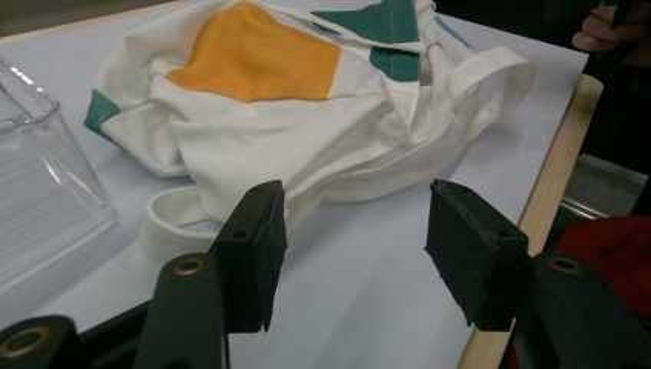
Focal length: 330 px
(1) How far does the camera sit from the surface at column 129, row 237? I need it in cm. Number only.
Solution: 19.7
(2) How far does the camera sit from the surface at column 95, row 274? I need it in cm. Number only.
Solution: 18.0
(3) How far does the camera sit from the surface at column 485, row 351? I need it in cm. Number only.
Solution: 17.7
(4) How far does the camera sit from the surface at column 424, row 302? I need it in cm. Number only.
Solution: 18.7
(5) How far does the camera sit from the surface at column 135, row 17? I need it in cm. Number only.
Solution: 42.4
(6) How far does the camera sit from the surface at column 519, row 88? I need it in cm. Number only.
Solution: 27.5
